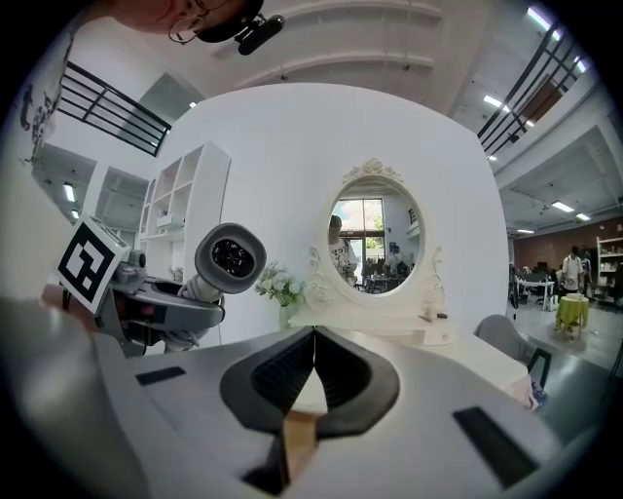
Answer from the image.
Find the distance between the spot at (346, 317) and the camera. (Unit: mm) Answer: I'd estimate 626 mm.
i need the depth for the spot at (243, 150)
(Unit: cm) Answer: The spot at (243, 150) sits about 90 cm away.
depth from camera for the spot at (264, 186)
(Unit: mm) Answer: It's 817 mm away.
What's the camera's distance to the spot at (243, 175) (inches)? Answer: About 35 in from the camera.
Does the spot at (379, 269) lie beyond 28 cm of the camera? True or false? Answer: true
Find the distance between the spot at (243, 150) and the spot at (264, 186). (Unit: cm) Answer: About 43 cm, straight-line.
